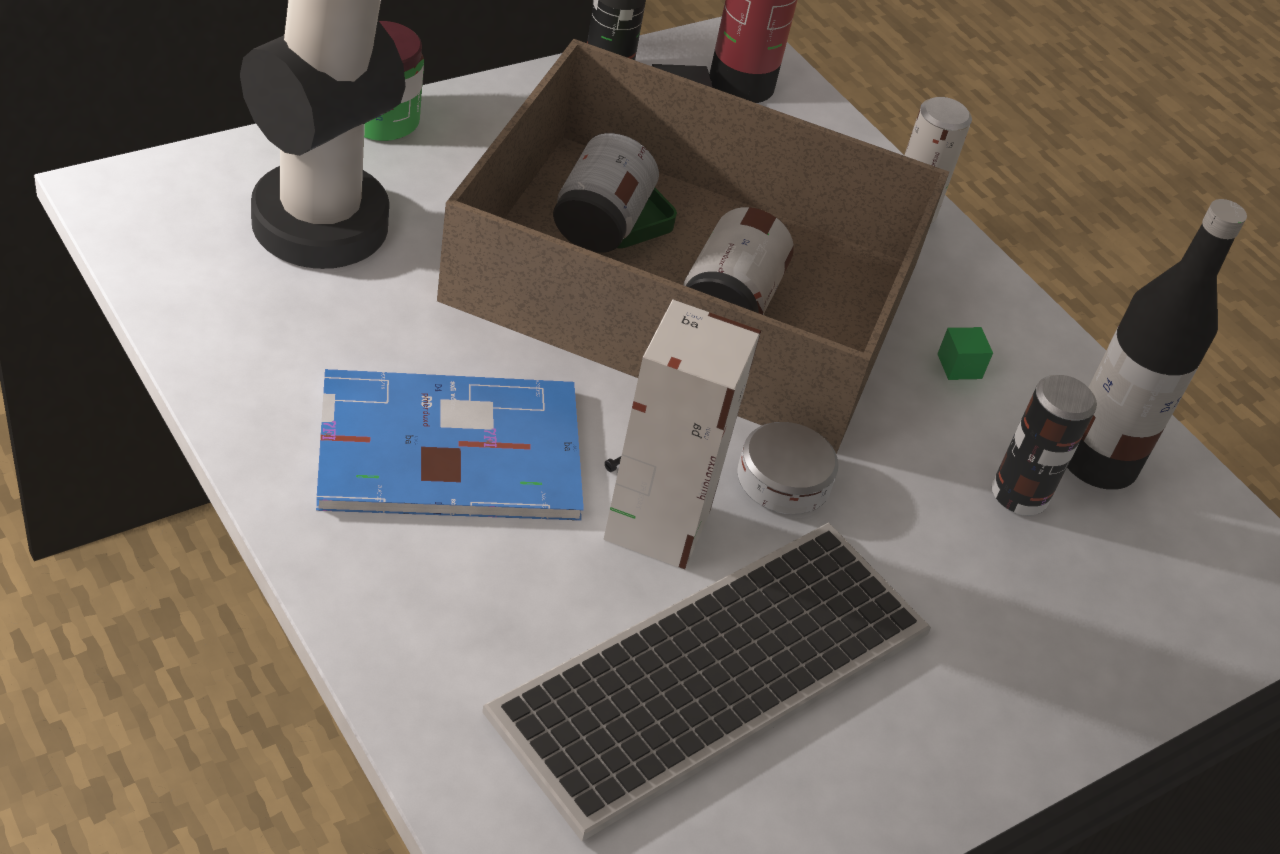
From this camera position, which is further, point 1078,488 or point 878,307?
point 878,307

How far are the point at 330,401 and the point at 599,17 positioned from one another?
1.902 feet

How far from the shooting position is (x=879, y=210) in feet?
5.61

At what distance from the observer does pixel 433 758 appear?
49.61 inches

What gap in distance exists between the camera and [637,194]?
1.62 m

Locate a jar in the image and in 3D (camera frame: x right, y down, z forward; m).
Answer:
[743,259], at (0.096, -0.156, 1.577)

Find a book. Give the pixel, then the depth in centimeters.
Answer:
(449,446), 145.5 centimeters

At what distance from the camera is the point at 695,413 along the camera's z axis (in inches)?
50.93

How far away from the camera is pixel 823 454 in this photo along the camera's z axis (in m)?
1.49

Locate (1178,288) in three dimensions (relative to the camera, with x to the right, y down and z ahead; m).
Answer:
(0.449, -0.115, 1.414)

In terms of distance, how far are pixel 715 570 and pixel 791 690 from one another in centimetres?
13.9

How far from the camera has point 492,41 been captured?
2.17 meters

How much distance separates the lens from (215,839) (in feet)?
6.99

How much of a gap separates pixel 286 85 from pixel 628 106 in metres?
0.40

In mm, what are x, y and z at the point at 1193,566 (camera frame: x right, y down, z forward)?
(493, 124, 1512)

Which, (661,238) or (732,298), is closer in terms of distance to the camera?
(732,298)

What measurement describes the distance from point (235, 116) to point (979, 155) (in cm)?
179.8

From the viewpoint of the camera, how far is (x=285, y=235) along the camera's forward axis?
157.7 cm

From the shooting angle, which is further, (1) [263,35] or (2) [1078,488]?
(1) [263,35]
